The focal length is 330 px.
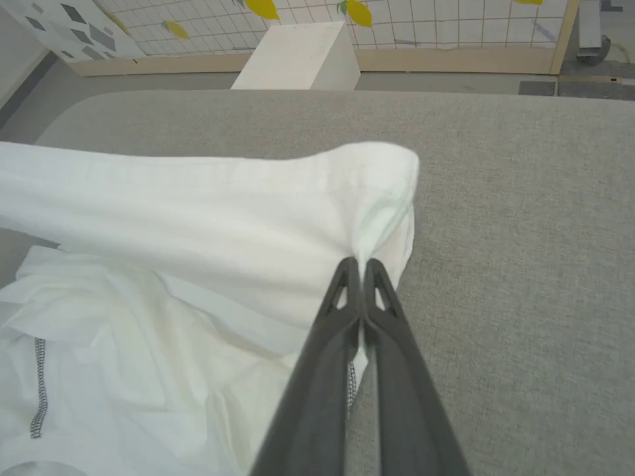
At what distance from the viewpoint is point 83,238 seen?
18.2cm

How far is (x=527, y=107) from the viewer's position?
0.820 ft

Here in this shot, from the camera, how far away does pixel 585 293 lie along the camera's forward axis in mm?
168

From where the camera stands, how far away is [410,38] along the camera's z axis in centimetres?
72.6

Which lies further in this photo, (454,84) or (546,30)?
(454,84)

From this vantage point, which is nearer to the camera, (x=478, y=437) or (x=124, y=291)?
(x=478, y=437)

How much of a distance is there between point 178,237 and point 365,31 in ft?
2.639

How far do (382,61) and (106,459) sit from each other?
2.936ft

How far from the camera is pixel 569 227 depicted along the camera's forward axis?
187 mm

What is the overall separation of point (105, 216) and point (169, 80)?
1291 millimetres

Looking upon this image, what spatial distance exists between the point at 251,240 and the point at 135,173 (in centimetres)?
7.5

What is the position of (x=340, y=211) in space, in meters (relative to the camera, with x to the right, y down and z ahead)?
(0.008, -0.009, 0.106)

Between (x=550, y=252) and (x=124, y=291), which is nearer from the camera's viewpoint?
(x=550, y=252)

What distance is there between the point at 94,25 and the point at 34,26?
1.246ft

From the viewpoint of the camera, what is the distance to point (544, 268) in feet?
0.594

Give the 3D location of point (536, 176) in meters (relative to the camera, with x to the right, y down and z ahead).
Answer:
(0.152, -0.043, 0.211)

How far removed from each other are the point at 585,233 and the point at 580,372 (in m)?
0.083

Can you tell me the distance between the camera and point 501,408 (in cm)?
15.9

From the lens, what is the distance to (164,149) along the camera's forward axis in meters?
0.372

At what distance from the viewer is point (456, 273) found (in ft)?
0.648

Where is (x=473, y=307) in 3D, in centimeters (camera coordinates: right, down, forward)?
(9.3, 4.1, 18.5)

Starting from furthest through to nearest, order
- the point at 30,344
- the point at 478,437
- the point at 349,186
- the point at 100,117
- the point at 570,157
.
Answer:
1. the point at 100,117
2. the point at 30,344
3. the point at 570,157
4. the point at 478,437
5. the point at 349,186

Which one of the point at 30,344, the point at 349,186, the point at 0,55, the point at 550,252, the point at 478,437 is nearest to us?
the point at 349,186
